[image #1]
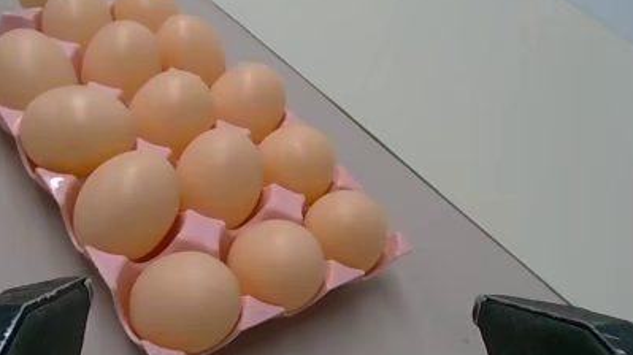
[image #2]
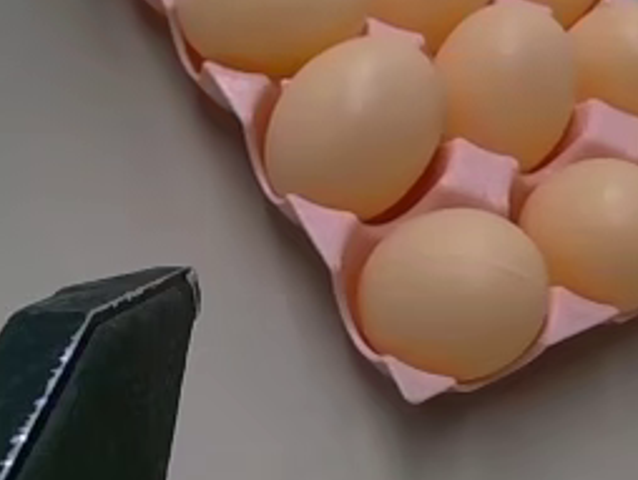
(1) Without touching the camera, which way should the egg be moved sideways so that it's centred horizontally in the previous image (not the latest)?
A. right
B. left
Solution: A.
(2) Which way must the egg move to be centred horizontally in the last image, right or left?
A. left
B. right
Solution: A.
